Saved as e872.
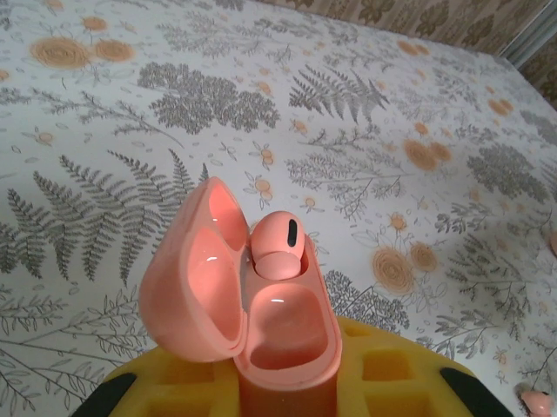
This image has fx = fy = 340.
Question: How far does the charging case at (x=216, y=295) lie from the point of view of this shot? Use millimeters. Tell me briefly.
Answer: 67 mm, roughly.

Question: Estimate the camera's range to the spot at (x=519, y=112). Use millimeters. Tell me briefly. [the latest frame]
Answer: The spot at (x=519, y=112) sits about 591 mm away.

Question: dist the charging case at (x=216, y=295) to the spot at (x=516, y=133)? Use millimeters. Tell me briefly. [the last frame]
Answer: ~618 mm

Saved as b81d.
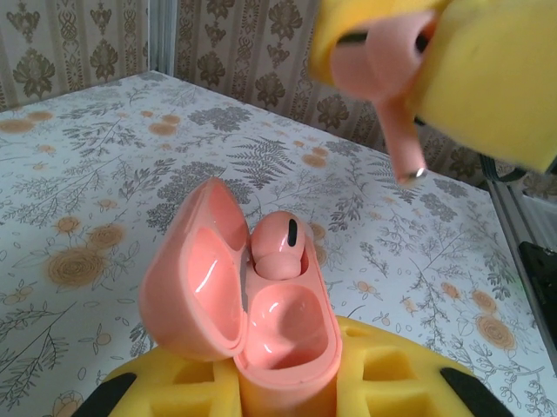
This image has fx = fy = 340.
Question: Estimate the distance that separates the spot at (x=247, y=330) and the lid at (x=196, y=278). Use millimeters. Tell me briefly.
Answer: I'd say 17 mm.

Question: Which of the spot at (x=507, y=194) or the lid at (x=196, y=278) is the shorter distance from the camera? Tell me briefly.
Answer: The lid at (x=196, y=278) is nearer the lens.

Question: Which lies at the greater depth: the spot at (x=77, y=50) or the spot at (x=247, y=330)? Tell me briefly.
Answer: The more distant is the spot at (x=77, y=50).

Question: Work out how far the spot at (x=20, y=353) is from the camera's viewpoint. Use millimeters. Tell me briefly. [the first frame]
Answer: Maybe 164 mm.

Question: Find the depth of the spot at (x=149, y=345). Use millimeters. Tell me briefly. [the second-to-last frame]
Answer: Around 186 mm.

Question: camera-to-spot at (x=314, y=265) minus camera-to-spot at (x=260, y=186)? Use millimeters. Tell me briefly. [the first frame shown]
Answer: Depth difference is -190 mm.

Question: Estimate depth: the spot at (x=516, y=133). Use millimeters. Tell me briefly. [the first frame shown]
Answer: The spot at (x=516, y=133) sits about 532 mm away.

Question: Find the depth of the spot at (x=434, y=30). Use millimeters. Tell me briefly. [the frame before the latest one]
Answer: About 652 mm from the camera.

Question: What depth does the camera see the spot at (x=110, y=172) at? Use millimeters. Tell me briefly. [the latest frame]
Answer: It's roughly 400 mm from the lens.

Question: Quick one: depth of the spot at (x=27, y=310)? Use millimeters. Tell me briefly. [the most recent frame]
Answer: Roughly 246 mm from the viewpoint.

